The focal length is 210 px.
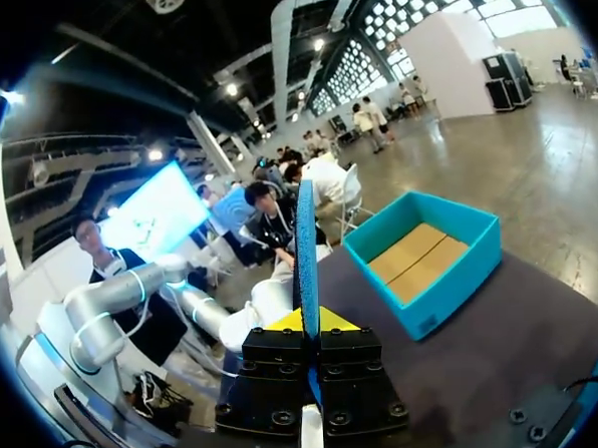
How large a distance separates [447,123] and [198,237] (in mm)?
7021

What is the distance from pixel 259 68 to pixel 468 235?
6.823 m

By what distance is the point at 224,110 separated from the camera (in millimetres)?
6253

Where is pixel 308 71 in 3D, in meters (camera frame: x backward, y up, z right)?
(-6.007, 5.358, 0.234)

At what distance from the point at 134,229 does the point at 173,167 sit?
66.0 centimetres

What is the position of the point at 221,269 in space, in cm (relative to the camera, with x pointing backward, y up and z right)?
(-416.7, -93.5, -164.5)

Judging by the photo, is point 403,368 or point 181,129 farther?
point 181,129

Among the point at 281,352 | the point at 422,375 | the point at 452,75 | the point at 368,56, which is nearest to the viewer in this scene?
the point at 281,352

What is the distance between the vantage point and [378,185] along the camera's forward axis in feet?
11.107

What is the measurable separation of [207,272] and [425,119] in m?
7.074

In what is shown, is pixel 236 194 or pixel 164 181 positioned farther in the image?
pixel 236 194

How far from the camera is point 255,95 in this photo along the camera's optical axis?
6.308 metres

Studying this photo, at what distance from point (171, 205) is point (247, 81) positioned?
18.901ft

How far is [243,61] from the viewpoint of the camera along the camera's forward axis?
4.419m

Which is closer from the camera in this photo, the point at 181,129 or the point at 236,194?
the point at 236,194

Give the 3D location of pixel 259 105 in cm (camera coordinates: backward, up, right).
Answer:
(-661.3, 421.8, -146.8)

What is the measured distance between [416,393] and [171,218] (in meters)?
2.002

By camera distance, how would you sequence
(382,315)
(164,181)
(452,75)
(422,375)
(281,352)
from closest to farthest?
(281,352)
(422,375)
(382,315)
(164,181)
(452,75)

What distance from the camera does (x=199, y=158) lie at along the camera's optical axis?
20.502ft

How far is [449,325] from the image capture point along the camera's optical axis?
33.3 centimetres

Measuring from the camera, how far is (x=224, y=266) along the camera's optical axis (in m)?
4.266

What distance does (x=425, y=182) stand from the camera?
2510 millimetres

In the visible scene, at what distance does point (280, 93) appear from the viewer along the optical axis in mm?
6257
